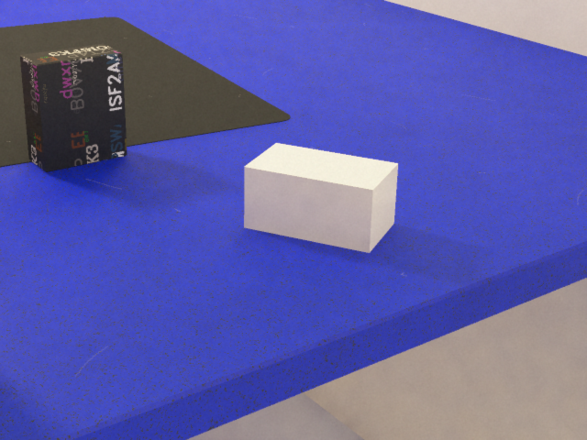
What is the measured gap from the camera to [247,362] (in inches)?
20.73

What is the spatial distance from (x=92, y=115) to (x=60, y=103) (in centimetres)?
2.8

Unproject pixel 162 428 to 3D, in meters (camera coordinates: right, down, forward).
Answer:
(-0.064, 0.102, 0.498)

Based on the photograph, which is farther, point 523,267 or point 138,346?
point 523,267

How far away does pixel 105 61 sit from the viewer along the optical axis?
0.75 metres

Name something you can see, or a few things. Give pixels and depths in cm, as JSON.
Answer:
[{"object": "box", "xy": [74, 106], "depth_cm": 75.2}]

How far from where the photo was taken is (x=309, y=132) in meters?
0.86

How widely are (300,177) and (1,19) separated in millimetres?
684

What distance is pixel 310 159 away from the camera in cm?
67.5

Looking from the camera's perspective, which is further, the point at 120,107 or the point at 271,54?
the point at 271,54

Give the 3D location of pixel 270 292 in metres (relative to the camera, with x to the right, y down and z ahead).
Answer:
(-0.014, 0.043, 0.596)

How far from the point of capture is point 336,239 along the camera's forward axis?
2.146ft

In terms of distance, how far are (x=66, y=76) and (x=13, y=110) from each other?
17.0cm

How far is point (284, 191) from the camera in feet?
2.15

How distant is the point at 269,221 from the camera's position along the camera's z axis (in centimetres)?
66.9

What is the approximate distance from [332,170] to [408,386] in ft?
2.93

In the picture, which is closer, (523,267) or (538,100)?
(523,267)

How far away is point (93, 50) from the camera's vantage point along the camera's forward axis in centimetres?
76.2
